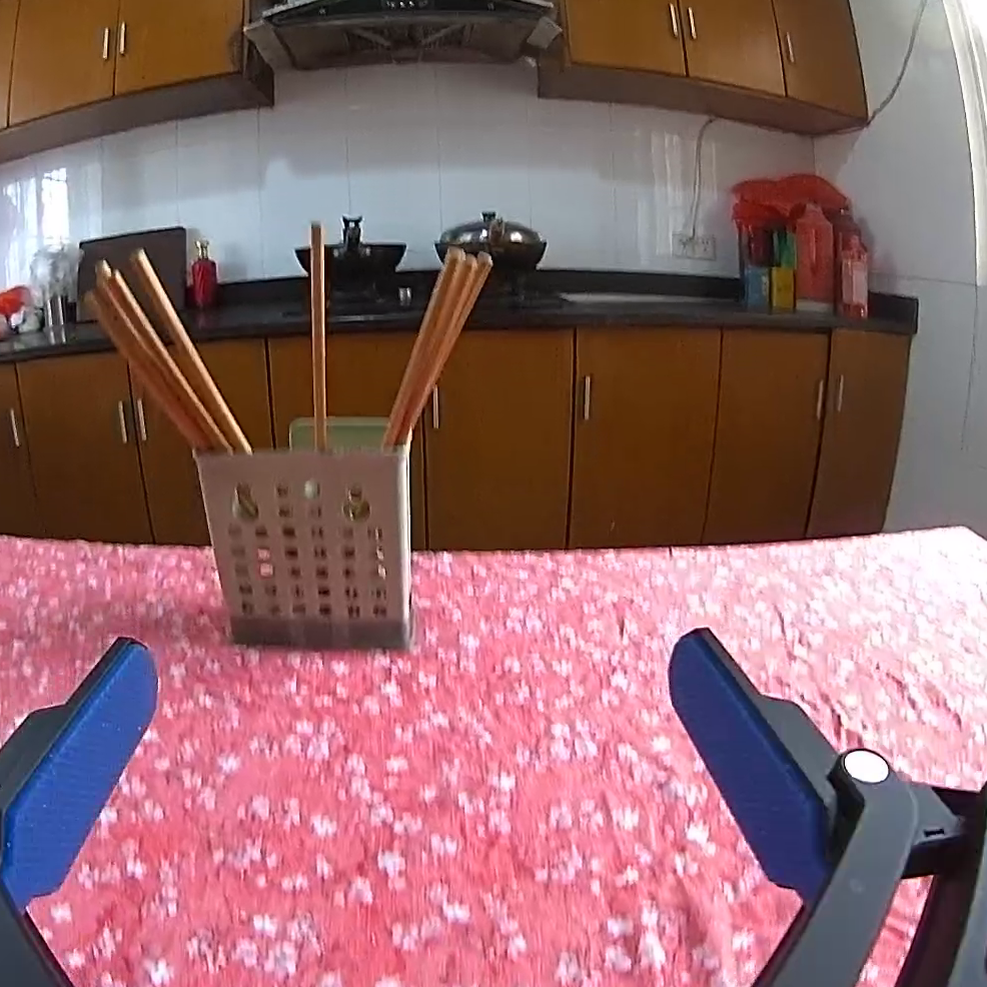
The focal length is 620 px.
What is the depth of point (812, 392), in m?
1.534
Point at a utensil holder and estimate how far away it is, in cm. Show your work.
Pixel: (306, 532)
Edge pixels: (214, 551), (409, 547)
Size in pixels = sqrt((409 - 214)^2 + (551 - 547)^2) = 195 px
True size: about 13.1 cm
Distance from the camera = focal length * true size / size in pixels = 620 * 13.1 / 195 = 41.7 cm
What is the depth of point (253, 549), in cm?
39.4
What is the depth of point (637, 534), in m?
1.669
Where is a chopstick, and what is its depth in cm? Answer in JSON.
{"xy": [206, 392], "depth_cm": 35.7}
